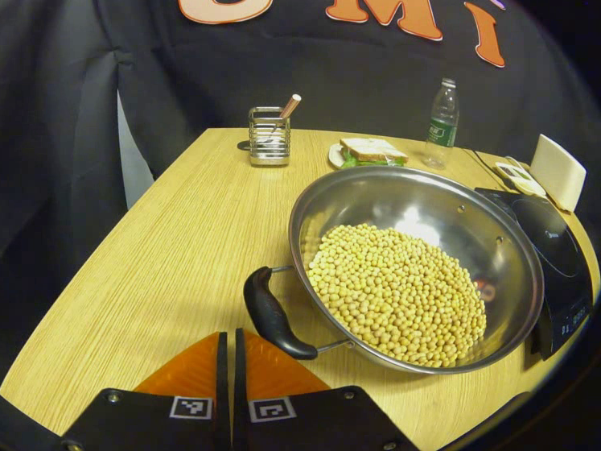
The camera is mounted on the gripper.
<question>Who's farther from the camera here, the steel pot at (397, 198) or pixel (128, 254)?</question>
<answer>The steel pot at (397, 198).</answer>
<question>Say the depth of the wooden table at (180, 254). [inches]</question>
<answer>10.0 inches.</answer>
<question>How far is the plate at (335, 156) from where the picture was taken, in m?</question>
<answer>0.504 metres.</answer>
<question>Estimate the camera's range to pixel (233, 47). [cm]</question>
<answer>52.9 centimetres.</answer>
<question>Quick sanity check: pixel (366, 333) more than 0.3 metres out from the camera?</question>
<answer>No.</answer>
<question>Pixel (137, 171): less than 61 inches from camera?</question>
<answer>Yes.</answer>
